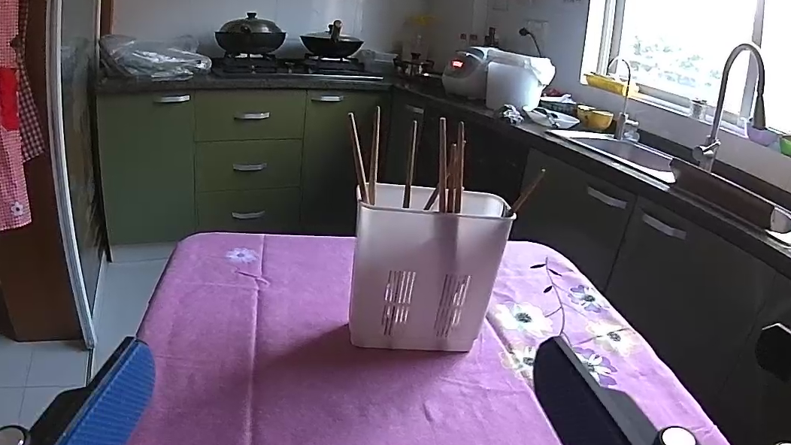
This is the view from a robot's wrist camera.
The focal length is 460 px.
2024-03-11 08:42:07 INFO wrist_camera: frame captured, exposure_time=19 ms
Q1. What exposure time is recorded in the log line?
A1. The recorded exposure time is 19 ms.

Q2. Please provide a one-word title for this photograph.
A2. Kitchen

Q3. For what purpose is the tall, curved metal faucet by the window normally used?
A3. It is normally used to supply water for washing and rinsing at the sink.

Q4. Edge to edge, how wide is the white slotted utensil holder located at [428, 273]? Report lengths in mm.
A4. 138mm.

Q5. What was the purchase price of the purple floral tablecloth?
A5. Cannot be determined from the photo.

